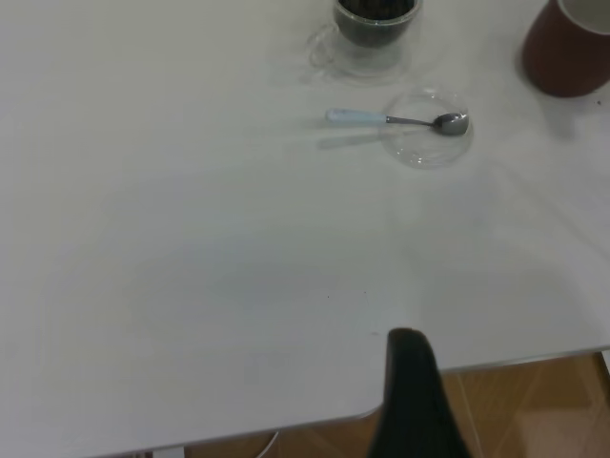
So how far away from us is the spoon at 367,116 in this picture? Tell me briefly.

The range from the camera to the spoon at 367,116 is 55.6cm.

So how far away from us is the red cup at 565,62 in this picture? Tell me briefly.

The range from the camera to the red cup at 565,62 is 54.2cm.

So how far away from us is the spot at 254,110 in this picture? Tell me briefly.

The range from the camera to the spot at 254,110 is 56.0cm.

So how far away from us is the lid at 421,151 in this picture? Tell me briefly.

The range from the camera to the lid at 421,151 is 54.6cm.

So how far away from us is the spot at 556,96 in this picture? Tell me briefly.

The range from the camera to the spot at 556,96 is 58.0cm.

